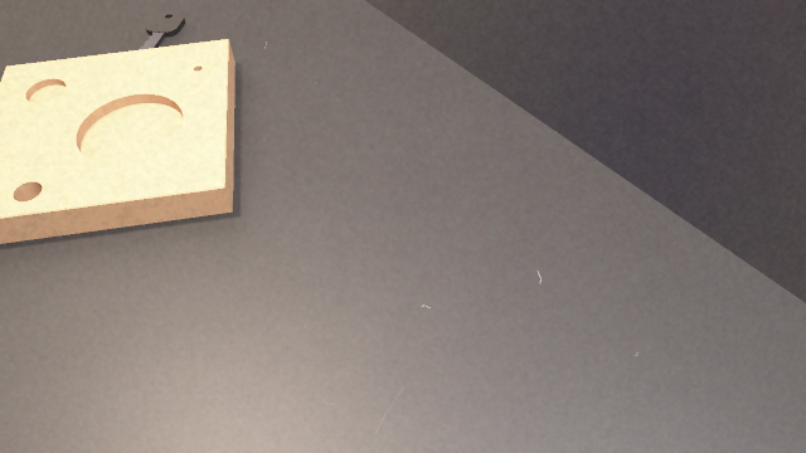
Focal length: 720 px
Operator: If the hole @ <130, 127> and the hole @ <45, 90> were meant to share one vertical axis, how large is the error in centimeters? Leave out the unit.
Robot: 5
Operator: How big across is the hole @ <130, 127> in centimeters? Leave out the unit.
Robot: 5
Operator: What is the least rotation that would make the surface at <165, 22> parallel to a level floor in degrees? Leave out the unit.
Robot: 2
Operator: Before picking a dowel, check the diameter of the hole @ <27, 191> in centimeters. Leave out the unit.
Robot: 1
